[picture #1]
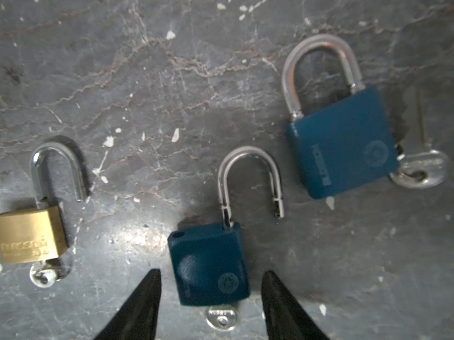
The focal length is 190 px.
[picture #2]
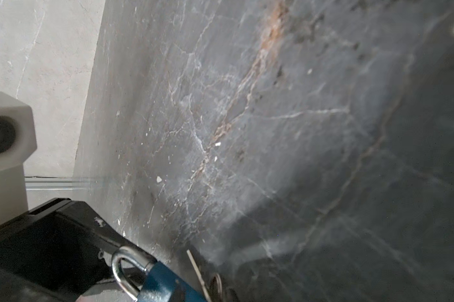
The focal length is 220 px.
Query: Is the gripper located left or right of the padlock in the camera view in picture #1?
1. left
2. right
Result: 1
